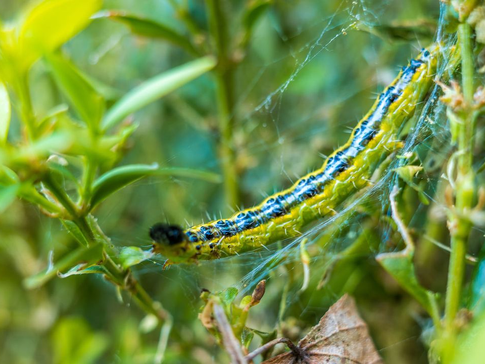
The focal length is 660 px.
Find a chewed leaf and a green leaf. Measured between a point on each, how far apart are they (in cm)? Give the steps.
Chewed leaf: pixel (156, 89), depth ≈ 6.7 cm
Green leaf: pixel (135, 175), depth ≈ 6.7 cm
Offset in the image plane ≈ 0.9 cm
Depth offset = 6.7 - 6.7 = 0.0 cm
Straight-line distance = √(offset in the image plane² + depth offset²) = √(0.9² + 0.0²) = 0.9 cm
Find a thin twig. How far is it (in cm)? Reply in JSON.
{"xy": [399, 219], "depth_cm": 7.1}
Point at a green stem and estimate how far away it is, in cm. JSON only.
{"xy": [462, 191], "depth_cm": 6.2}
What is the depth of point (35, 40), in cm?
5.7
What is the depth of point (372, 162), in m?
0.087
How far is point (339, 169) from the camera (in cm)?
8.8
